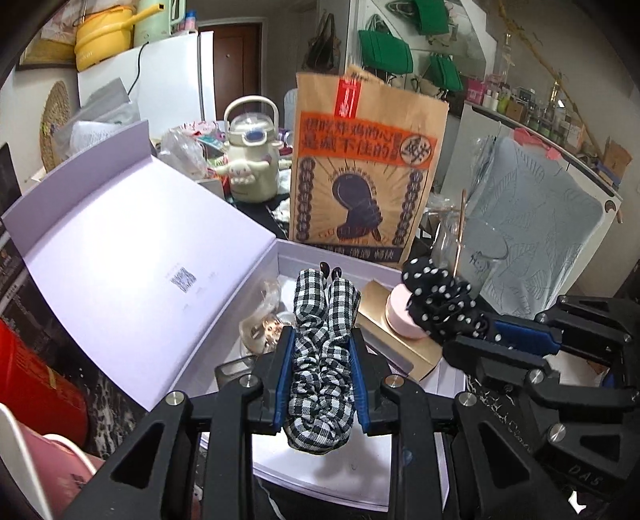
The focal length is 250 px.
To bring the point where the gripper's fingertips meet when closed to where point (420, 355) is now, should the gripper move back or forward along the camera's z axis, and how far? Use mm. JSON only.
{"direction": "forward", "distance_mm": 52}

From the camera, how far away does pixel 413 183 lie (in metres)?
0.234

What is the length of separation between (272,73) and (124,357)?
11.681 feet

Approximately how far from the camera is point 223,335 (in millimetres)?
211

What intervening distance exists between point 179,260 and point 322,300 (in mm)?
157

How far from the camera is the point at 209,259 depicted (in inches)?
8.61

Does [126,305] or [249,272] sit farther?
[249,272]

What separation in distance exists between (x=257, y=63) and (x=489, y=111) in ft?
10.557

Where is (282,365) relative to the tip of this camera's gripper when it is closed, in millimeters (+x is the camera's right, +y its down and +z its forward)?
(-13, 1, -43)

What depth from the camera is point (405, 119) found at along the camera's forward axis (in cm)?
18.4

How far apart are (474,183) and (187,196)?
5.241 feet

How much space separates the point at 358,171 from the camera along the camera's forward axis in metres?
0.228

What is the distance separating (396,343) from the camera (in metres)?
0.197

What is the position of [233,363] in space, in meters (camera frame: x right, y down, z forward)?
(-0.073, 0.079, 0.190)

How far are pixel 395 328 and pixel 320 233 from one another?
0.137 metres

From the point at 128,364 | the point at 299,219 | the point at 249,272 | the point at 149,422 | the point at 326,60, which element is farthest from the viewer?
the point at 326,60

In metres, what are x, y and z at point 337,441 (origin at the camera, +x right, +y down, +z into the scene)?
(0.007, 0.067, 0.079)

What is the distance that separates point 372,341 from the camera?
0.220 metres

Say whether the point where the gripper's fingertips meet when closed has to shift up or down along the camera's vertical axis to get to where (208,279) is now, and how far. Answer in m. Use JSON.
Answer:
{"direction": "up", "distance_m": 0.027}

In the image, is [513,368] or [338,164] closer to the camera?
[513,368]

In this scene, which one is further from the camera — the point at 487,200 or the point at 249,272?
the point at 487,200

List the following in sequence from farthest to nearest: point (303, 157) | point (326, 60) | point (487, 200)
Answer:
point (326, 60)
point (487, 200)
point (303, 157)

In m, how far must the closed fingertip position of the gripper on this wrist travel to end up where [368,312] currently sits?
0.093

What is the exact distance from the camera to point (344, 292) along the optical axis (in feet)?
0.409

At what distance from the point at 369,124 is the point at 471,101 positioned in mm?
1596

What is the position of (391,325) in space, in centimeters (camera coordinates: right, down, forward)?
(6.0, 4.6, 19.6)

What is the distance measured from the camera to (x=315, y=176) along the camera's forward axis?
0.230m
